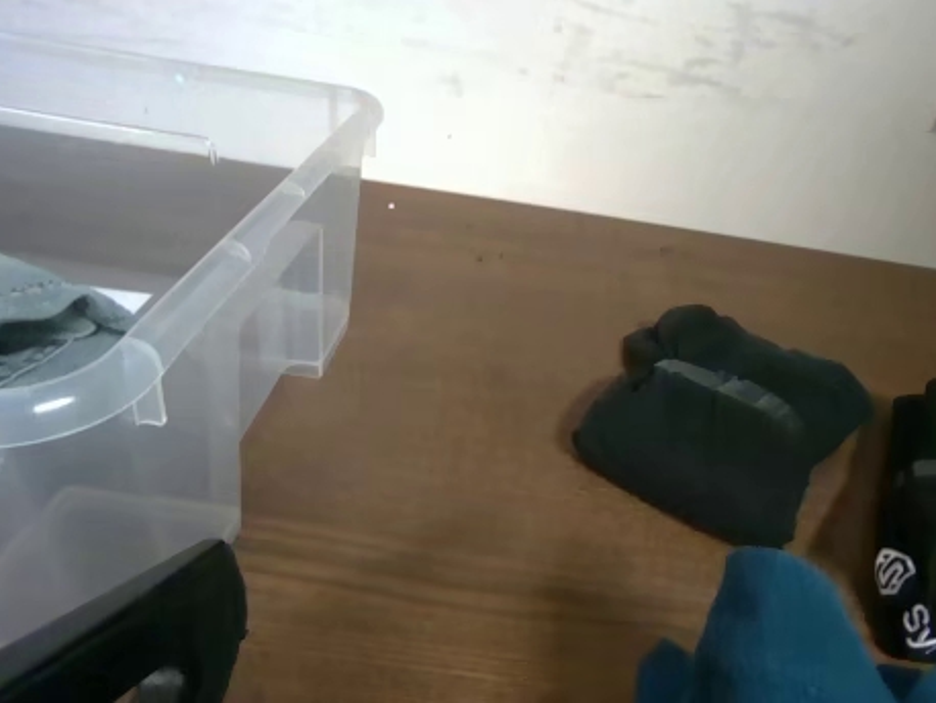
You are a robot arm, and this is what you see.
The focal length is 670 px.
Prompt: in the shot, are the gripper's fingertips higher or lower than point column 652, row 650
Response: Higher.

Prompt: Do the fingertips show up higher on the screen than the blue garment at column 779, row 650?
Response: Yes.

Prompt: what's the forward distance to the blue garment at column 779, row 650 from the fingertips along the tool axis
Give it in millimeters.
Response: 39 mm.

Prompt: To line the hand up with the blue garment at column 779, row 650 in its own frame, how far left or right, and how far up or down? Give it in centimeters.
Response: 5.2 cm right / 6.2 cm down.

